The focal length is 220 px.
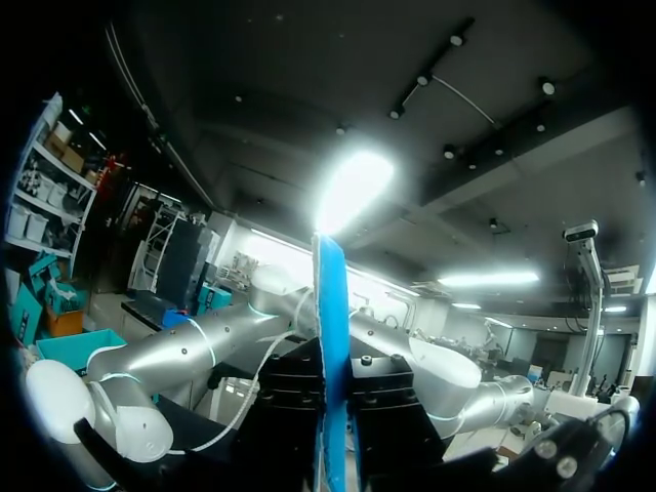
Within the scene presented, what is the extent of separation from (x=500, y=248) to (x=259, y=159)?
364.2cm

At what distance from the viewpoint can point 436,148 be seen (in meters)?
1.609

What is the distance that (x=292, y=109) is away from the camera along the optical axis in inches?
66.64

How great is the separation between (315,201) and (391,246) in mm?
1512

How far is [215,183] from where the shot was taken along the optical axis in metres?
3.298

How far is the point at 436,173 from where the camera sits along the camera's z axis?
6.223 feet

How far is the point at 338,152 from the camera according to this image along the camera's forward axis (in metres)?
2.108

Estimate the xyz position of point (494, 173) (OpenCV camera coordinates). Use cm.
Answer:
(126.2, -63.1, 128.5)

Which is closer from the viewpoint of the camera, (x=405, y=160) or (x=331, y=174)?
(x=405, y=160)

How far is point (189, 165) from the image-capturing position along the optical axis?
9.256 feet

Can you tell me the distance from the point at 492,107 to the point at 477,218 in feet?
5.067

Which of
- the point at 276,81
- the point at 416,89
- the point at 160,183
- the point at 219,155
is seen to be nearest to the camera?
the point at 416,89

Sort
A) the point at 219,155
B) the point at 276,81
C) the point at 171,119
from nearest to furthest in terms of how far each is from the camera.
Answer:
the point at 276,81
the point at 171,119
the point at 219,155

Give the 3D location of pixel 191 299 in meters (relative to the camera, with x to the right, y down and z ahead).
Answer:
(-1.229, 0.396, 1.528)

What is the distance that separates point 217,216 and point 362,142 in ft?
12.706

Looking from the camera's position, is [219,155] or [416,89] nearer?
[416,89]

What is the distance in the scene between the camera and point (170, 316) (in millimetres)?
1094

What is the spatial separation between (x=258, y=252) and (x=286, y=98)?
11.350 ft

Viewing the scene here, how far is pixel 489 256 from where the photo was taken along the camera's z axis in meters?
2.659

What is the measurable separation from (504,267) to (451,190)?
224.5 centimetres

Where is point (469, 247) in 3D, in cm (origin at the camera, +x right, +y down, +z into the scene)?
(193.5, -8.5, 267.7)

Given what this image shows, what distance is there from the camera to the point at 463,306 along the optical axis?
4.510m

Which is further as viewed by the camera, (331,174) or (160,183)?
(160,183)
